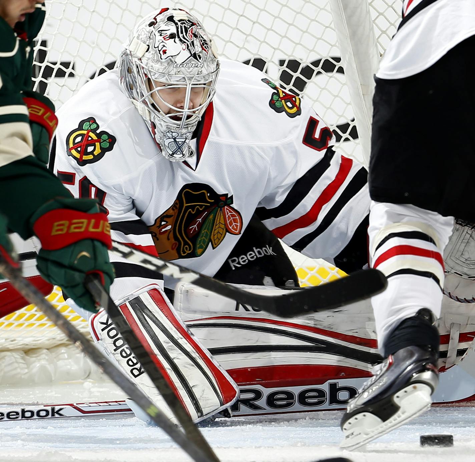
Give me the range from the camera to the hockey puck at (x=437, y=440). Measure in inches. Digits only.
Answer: 81.0
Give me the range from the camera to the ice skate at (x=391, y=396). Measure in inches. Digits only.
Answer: 77.0
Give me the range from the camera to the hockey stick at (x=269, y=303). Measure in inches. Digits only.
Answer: 83.0
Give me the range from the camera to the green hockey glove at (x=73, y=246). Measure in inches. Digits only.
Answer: 74.3
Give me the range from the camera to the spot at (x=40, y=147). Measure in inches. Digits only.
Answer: 82.5
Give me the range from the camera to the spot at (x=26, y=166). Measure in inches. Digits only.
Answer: 76.8
